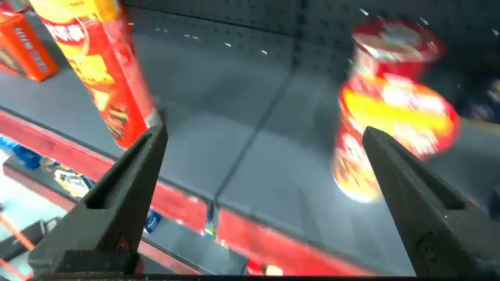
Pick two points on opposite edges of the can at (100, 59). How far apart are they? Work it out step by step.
True size ~ 6.6 cm
Opposite edges: (76, 75), (131, 41)
Size in pixels = sqrt((131 - 76)**2 + (75 - 41)**2) = 65 px
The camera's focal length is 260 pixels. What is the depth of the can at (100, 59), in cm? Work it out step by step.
Depth = focal length * true size / size in pixels = 260 * 6.6 / 65 = 26.4 cm
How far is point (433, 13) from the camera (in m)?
0.340
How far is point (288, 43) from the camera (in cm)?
46.1
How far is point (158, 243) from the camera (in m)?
0.706
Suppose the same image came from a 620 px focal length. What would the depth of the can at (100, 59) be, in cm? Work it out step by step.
Depth = focal length * true size / size in pixels = 620 * 6.6 / 65 = 63.0 cm
